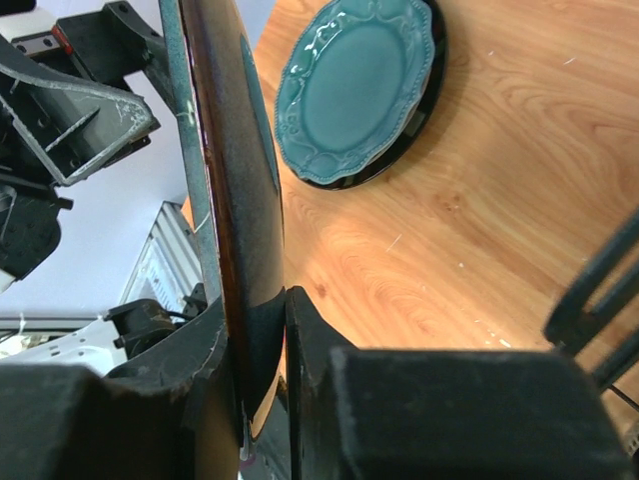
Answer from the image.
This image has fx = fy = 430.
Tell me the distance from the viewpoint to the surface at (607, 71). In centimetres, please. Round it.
about 32 cm

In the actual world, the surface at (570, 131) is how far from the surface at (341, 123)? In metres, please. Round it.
about 0.21 m

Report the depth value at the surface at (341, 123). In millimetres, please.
about 449 mm

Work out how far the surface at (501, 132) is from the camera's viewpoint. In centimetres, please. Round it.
about 36 cm

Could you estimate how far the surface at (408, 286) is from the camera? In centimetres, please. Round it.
about 41 cm

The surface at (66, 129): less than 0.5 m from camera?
yep

